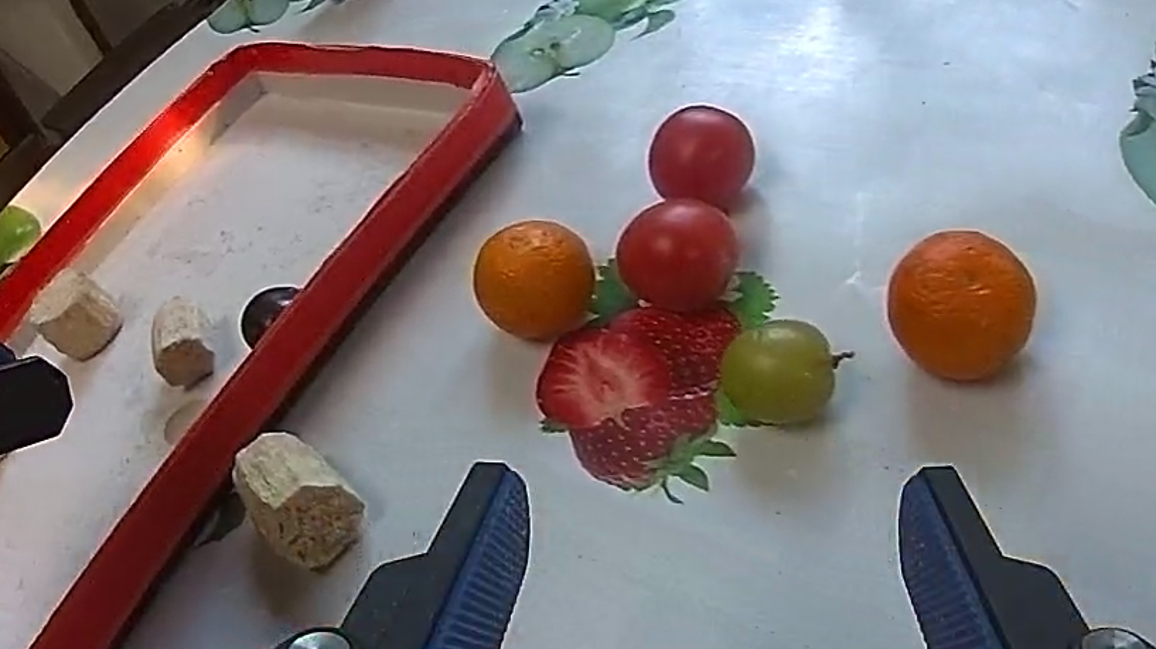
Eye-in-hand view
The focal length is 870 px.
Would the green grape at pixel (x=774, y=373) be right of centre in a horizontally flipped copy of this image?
no
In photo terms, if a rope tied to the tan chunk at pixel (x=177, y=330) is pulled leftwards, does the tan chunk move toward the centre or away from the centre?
away from the centre
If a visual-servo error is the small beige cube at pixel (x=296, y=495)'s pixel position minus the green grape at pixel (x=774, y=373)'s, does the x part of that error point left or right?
left
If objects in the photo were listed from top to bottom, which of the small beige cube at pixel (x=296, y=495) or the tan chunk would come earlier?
the tan chunk
